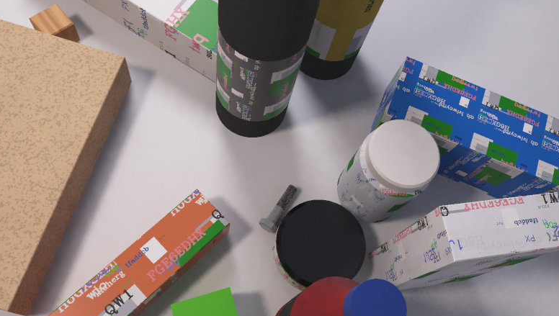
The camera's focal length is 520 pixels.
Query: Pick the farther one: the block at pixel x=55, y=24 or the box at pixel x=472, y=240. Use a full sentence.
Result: Depth comparison of the block at pixel x=55, y=24 and the box at pixel x=472, y=240: the farther is the block.
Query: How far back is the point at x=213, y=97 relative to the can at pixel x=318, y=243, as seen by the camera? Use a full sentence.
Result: The distance from the camera to the point at x=213, y=97 exceeds that to the can at pixel x=318, y=243 by 8.0 cm.
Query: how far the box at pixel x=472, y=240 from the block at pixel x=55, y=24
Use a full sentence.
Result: The Euclidean distance from the box at pixel x=472, y=240 to the block at pixel x=55, y=24 measures 44.4 cm.
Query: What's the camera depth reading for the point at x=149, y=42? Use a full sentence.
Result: Along the camera's viewing axis, the point at x=149, y=42 is 57.0 cm out.
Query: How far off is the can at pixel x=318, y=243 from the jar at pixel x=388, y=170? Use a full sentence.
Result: In the real scene, the jar at pixel x=388, y=170 and the can at pixel x=318, y=243 are separated by 10.0 cm, point to point.
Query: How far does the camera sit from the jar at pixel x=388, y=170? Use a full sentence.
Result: Along the camera's viewing axis, the jar at pixel x=388, y=170 is 42.7 cm out.
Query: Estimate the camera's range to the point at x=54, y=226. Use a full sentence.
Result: From where the picture was taken, the point at x=54, y=226 is about 45.6 cm away.
